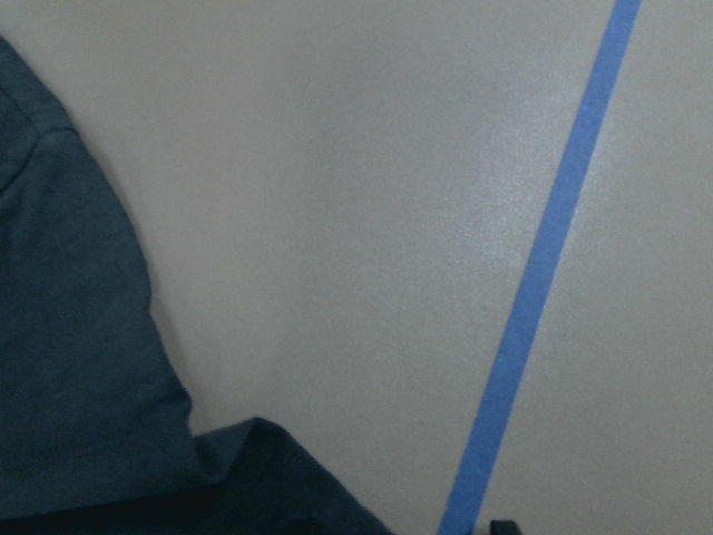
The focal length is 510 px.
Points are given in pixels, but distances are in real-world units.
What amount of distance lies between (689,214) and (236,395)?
0.173m

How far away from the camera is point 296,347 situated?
0.171 meters

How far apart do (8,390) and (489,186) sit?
17.6 centimetres

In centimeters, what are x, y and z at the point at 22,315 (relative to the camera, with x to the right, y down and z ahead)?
(-11.0, 1.6, 16.8)

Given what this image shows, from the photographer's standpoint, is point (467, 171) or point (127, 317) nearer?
point (127, 317)

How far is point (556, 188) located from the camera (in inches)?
7.48

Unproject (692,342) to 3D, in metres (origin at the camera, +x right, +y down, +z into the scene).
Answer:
(0.113, 0.026, 0.174)

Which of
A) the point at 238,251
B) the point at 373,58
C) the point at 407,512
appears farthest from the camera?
the point at 373,58

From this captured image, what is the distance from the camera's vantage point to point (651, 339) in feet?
0.571

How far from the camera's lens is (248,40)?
0.675 ft

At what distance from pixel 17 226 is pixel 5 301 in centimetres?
2.5

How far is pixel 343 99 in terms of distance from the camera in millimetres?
199

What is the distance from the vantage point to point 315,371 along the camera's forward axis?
6.63 inches

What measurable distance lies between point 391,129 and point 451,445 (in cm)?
11.4

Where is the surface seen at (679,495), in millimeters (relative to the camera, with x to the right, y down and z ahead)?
(100, 72, 160)

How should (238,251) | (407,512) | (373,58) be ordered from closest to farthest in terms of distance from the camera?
(407,512) < (238,251) < (373,58)

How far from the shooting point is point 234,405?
0.165 m

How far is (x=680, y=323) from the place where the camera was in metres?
0.176

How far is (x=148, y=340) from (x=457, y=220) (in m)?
0.113

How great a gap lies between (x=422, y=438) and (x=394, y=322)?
1.49 inches

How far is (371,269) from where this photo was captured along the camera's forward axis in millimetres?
179

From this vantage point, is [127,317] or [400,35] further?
[400,35]

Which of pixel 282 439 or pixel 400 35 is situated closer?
pixel 282 439
